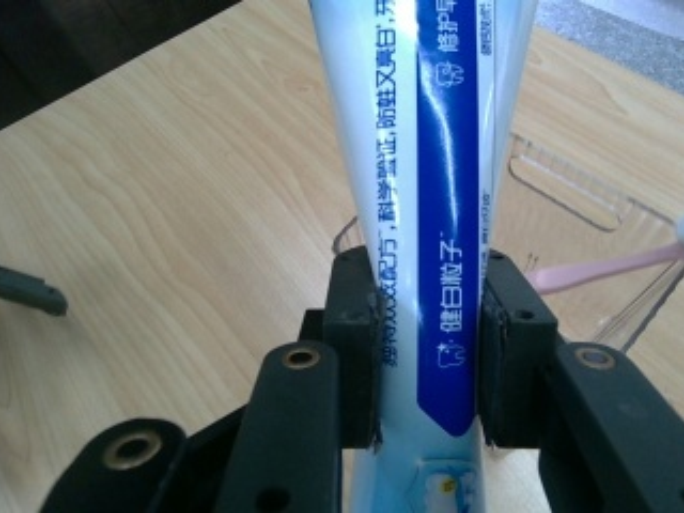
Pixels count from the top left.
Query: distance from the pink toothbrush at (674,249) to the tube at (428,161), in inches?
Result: Close to 5.2 inches.
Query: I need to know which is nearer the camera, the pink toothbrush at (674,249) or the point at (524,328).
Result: The point at (524,328) is closer to the camera.
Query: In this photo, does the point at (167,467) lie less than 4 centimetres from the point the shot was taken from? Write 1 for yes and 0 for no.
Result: 0
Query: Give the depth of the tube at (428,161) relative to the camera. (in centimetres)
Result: It's roughly 7.7 centimetres from the lens.
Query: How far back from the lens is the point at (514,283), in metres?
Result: I'd estimate 0.085 metres.
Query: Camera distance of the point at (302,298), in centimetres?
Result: Depth: 30.2 centimetres.
